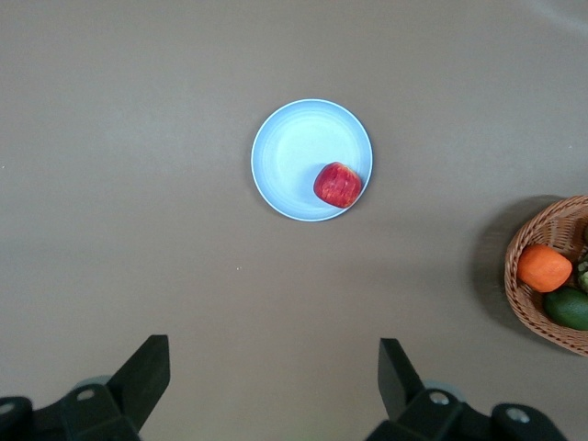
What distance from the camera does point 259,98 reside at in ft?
1.958

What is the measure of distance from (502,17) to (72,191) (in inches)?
30.79

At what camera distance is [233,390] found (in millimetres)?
672

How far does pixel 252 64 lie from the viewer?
0.590 meters

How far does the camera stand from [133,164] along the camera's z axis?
61.8 cm

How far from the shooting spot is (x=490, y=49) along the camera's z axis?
0.576m

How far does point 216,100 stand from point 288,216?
23.1 cm

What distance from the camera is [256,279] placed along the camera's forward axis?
64.0 cm

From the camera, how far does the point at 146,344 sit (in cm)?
14.1

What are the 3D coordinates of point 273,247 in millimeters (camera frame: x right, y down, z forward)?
(-42, 41, 631)

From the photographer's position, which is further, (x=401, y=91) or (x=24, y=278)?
(x=24, y=278)

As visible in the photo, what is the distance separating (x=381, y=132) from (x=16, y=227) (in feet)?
2.200

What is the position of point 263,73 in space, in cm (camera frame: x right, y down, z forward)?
(-5.6, -25.2, 59.1)

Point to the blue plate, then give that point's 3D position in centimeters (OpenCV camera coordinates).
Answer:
(292,157), at (-0.7, -11.3, 60.3)

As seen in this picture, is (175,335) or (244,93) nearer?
(244,93)

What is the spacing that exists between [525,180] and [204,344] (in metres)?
0.641

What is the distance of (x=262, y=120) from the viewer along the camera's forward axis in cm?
60.2

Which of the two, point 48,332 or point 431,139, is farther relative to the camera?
point 48,332

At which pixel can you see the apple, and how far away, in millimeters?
(338, 183), 562 millimeters
